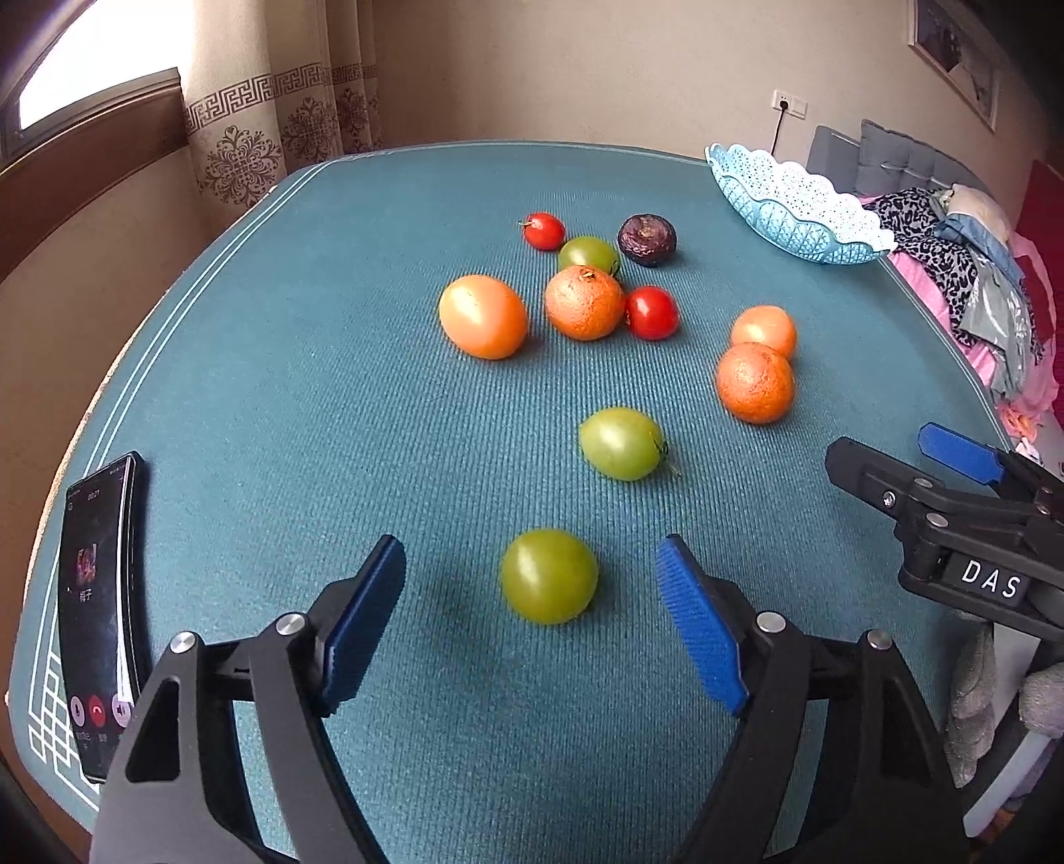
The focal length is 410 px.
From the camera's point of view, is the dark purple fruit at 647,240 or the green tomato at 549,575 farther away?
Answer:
The farther one is the dark purple fruit.
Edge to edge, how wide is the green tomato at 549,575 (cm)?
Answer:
About 3cm.
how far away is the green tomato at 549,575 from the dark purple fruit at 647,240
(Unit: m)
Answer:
Just about 0.23m.
